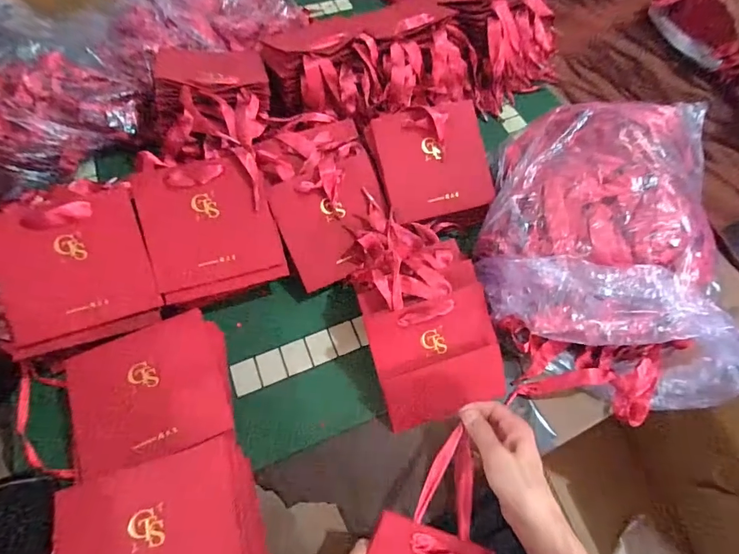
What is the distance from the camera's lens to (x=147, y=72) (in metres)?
0.622

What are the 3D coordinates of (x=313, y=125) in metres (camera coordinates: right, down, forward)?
(-0.073, -0.204, 0.560)

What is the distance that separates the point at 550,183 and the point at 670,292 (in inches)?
6.81

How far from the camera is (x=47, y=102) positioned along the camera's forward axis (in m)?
0.577

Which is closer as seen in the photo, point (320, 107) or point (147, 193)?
point (147, 193)

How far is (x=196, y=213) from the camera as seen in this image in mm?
488

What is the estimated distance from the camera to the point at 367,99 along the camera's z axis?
60.9cm

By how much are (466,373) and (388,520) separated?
0.583 feet

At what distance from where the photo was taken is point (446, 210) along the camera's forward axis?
0.541 metres

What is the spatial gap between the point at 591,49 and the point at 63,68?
85.5 cm

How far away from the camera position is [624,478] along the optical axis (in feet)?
2.851

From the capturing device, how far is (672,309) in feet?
1.286

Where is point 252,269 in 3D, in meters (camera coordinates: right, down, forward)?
(-0.140, -0.009, 0.508)

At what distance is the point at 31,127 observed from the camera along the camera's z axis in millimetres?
569

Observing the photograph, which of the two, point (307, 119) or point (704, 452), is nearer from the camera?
point (307, 119)

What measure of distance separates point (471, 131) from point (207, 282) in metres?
0.381

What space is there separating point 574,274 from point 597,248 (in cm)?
5.8

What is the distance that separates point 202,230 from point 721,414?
87.5 centimetres

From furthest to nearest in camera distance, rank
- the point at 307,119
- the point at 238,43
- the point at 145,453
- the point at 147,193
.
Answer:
the point at 238,43, the point at 307,119, the point at 147,193, the point at 145,453

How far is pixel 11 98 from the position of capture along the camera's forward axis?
0.553 meters

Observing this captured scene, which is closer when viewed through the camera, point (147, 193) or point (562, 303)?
point (562, 303)

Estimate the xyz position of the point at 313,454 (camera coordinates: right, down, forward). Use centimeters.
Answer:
(-6.1, 19.5, 46.0)

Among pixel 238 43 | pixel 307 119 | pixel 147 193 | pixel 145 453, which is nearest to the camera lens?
pixel 145 453
